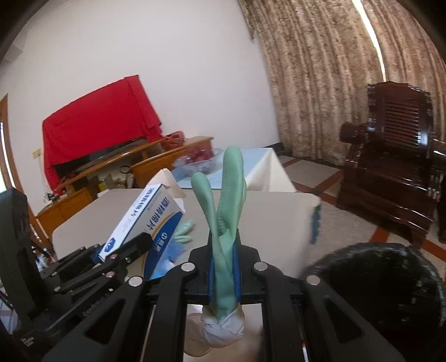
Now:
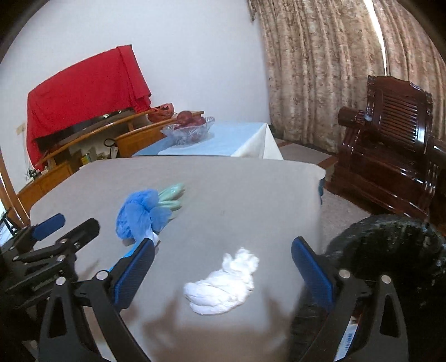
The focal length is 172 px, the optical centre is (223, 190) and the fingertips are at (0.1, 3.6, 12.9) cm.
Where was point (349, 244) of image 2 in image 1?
[318, 273]
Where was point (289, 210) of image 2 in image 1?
[281, 243]
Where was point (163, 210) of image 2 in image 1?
[177, 245]
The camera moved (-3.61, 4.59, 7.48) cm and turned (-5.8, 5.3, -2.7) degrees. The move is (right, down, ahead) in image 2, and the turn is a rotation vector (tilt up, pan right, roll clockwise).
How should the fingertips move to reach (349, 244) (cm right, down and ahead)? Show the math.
In image 1: (318, 273)
Lens distortion: too large to triangulate
Depth by eye ≈ 16.7 cm
Right of the camera ≈ 16.2 cm
Down from the camera ≈ 7.0 cm
Offset = (right, down, depth) - fingertips = (16.2, 7.0, 16.7) - (0.1, 3.6, 12.9) = (16.1, 3.4, 3.8) cm
If I closed now, would that point be between the fingertips? no
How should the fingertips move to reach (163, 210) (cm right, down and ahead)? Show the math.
In image 1: (177, 245)
Lens distortion: too large to triangulate
Depth by eye ≈ 28.8 cm
Right of the camera ≈ -10.5 cm
Down from the camera ≈ 3.6 cm
Offset = (right, down, depth) - fingertips = (-10.5, 3.6, 28.8) - (0.1, 3.6, 12.9) = (-10.6, 0.0, 15.9) cm
If I closed now, would that point be between the fingertips? no
